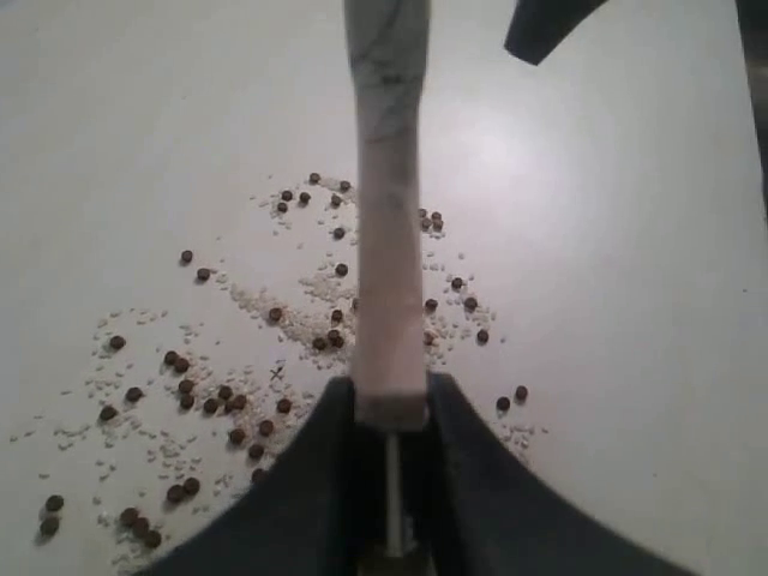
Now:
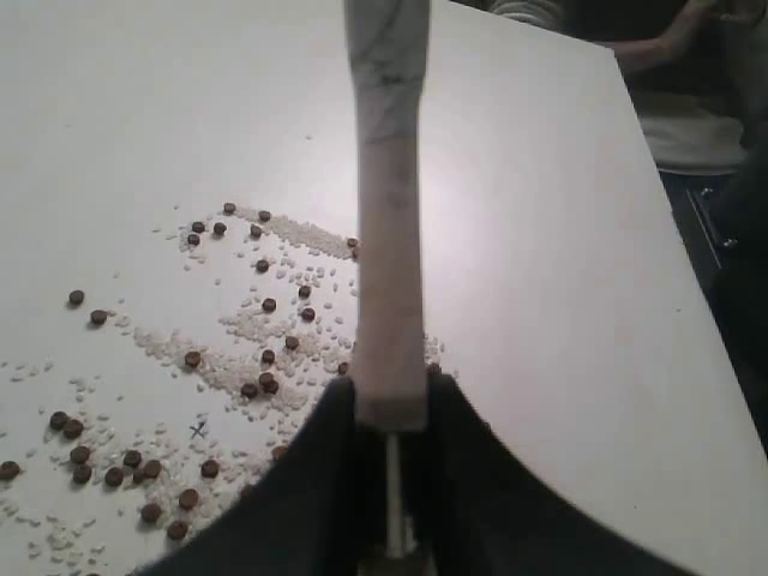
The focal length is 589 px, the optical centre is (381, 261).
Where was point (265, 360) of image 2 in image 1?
[335, 318]
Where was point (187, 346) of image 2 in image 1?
[272, 302]
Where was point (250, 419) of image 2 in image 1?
[318, 367]
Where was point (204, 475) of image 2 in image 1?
[279, 410]
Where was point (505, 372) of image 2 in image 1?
[553, 343]
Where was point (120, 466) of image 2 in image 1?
[215, 397]
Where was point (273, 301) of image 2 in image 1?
[345, 266]
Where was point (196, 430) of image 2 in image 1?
[275, 373]
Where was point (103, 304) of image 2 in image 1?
[208, 262]
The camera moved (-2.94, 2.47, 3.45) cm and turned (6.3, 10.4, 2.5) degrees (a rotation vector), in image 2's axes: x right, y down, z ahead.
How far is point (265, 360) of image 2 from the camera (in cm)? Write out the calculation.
Match in image 1: (335, 318)
Lens distortion: small
With the camera's turn undone = (335, 318) rotated by (-6.3, -10.4, -2.5) degrees = (227, 392)
Disparity in x = 227 − 265 = -38 px
Pixels from centre = 227 − 381 = -154 px
Depth = (focal length × move right − pixels from centre × move ahead) / disparity = (589 × (-2.94) − (-154) × 3.45) / (-38) = (-1731.66 − (-531.3)) / (-38) = -1200.36 / (-38) = 31.6 cm
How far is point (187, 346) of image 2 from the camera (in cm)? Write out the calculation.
Match in image 1: (272, 302)
Lens distortion: small
With the camera's turn undone = (272, 302) rotated by (-6.3, -10.4, -2.5) degrees = (157, 379)
Disparity in y = 379 − 346 = 33 px
Pixels from centre = 379 − 261 = 118 px
Depth = (focal length × move down − pixels from centre × move ahead) / disparity = (589 × 2.47 − 118 × 3.45) / 33 = (1454.83 − 407.1) / 33 = 1047.73 / 33 = 31.7 cm
